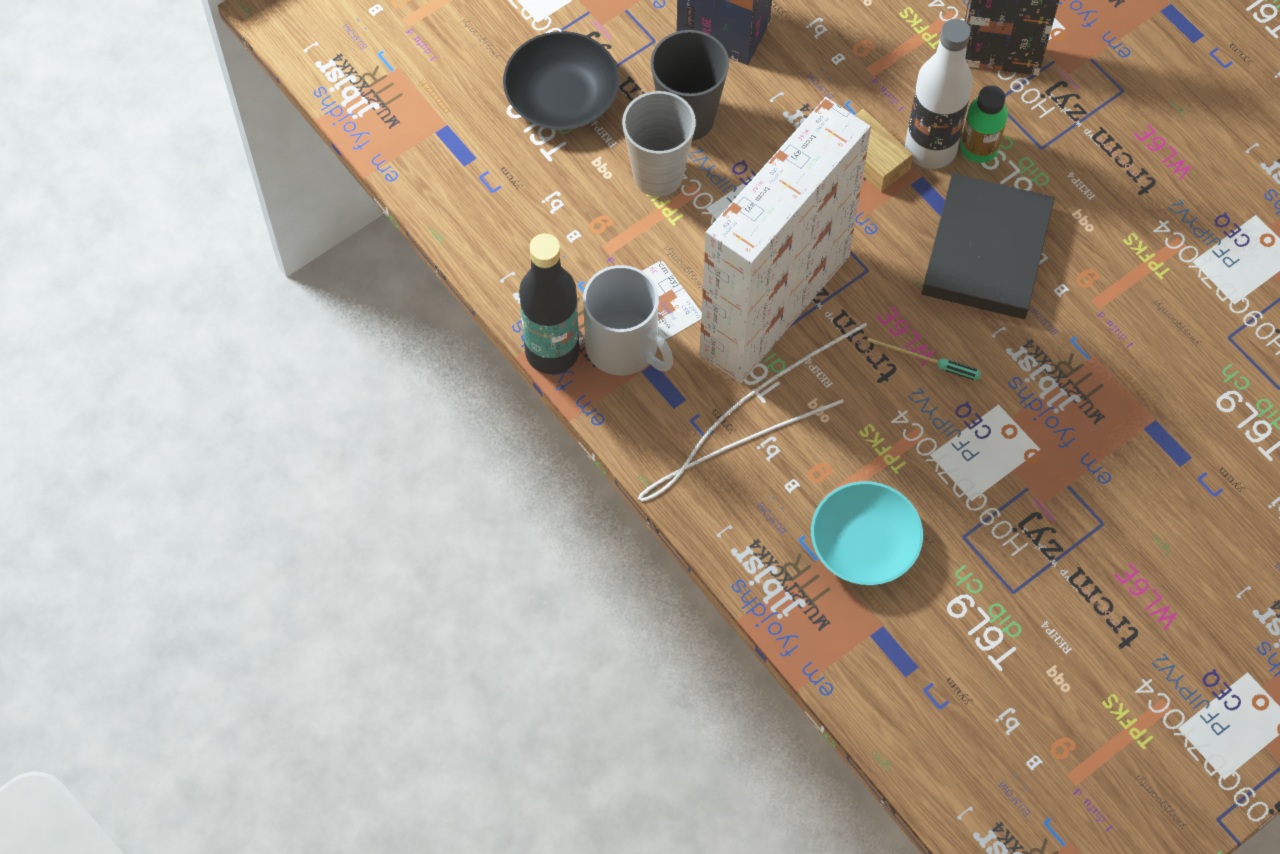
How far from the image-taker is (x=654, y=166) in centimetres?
257.3

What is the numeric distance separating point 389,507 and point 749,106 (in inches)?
33.04

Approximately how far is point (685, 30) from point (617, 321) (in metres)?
0.34

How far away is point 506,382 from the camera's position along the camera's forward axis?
328.1 cm

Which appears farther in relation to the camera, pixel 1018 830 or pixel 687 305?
pixel 687 305

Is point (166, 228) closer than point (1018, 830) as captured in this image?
No

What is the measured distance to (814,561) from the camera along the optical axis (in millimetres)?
2460

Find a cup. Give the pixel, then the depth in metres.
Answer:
(692, 73), 2.665 metres

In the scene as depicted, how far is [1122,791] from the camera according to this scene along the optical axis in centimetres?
235.6

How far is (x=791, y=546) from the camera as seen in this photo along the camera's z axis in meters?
2.47

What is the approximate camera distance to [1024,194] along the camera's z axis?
8.595ft

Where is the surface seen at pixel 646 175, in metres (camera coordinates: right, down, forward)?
(0.007, -0.280, 2.601)

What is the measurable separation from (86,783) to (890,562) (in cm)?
118.7

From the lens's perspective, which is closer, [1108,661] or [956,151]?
[1108,661]

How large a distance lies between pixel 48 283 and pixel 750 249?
1414 millimetres

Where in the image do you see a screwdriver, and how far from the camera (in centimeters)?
(941, 362), 254.6 centimeters

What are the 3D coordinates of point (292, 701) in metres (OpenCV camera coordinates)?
(-0.459, 0.363, 3.083)

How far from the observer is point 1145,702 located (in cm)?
239.5

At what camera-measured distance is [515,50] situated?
2.69 m
